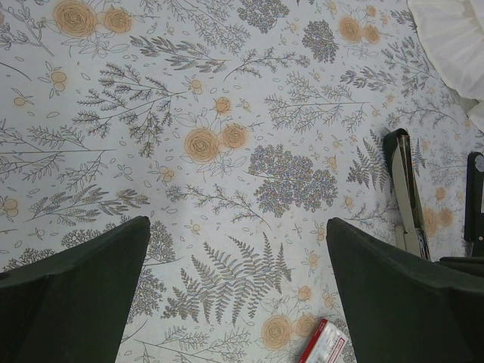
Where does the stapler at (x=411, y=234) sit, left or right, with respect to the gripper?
Going by the photo, right.

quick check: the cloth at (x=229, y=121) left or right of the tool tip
Confirmed: left.

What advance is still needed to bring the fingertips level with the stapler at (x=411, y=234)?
About 126 mm.

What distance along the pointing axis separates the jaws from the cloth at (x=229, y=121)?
Roughly 201 mm ahead of the tips.

